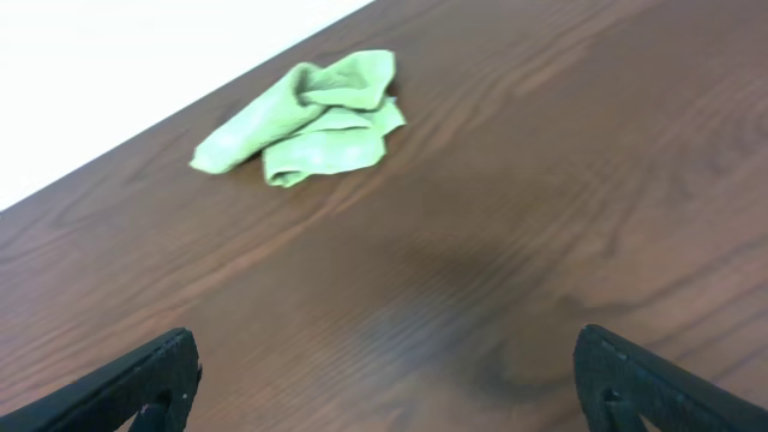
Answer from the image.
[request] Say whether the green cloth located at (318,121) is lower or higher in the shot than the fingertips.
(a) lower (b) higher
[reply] b
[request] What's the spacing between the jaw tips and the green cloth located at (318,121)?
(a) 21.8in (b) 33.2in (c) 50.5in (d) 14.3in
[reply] d
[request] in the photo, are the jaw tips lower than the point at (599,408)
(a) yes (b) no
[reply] b
